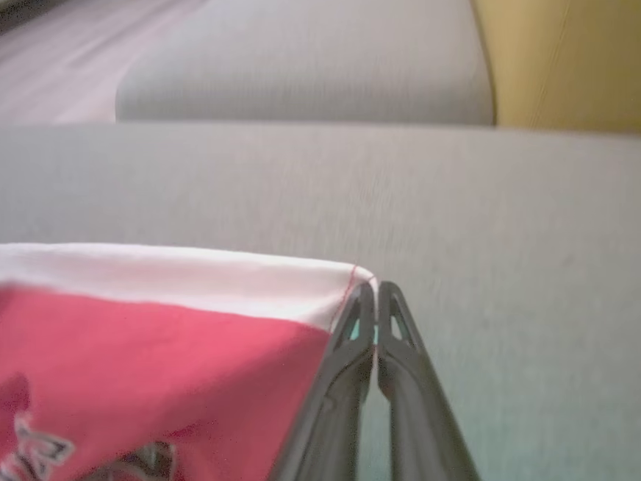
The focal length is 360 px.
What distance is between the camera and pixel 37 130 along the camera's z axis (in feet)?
1.359

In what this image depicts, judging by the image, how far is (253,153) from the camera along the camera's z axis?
0.316 metres

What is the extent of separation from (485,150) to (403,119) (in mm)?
208

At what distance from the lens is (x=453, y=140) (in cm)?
30.2

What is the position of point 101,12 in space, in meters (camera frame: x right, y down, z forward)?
(-1.224, -1.276, 2.247)

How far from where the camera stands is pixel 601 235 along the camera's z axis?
0.661 ft

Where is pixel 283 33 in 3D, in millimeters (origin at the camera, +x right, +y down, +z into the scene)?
(-52, -301, 558)

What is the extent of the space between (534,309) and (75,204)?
1.039 ft

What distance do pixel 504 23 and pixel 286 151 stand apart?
0.391 metres

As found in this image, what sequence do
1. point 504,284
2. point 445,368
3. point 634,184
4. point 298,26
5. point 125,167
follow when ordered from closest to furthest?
point 445,368 → point 504,284 → point 634,184 → point 125,167 → point 298,26

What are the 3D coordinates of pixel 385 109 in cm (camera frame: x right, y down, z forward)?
(8.5, -17.0, 47.5)

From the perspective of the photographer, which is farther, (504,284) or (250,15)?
(250,15)

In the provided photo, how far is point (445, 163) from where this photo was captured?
0.275 m

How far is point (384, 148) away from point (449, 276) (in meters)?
0.146

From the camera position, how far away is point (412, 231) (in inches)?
8.74

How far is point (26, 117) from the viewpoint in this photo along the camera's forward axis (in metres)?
1.364

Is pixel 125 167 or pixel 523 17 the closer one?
pixel 125 167

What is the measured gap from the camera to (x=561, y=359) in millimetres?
154

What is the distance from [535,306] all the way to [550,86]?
1.044ft

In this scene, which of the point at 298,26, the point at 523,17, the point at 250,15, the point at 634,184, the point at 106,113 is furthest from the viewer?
the point at 106,113

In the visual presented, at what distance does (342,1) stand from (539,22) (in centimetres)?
36.9

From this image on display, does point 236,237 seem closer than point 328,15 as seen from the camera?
Yes

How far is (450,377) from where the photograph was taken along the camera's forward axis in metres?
0.156
